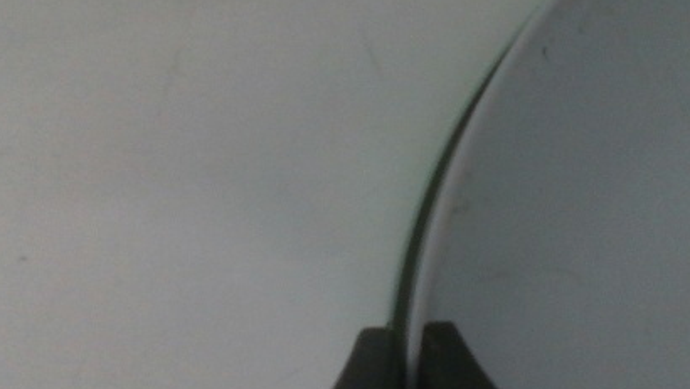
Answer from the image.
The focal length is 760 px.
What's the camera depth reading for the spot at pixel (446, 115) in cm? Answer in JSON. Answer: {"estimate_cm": 15.4}
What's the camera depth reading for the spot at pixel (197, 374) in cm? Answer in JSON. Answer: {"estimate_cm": 14.3}
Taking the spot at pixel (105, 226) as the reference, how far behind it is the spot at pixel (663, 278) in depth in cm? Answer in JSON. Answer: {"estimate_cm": 2.3}
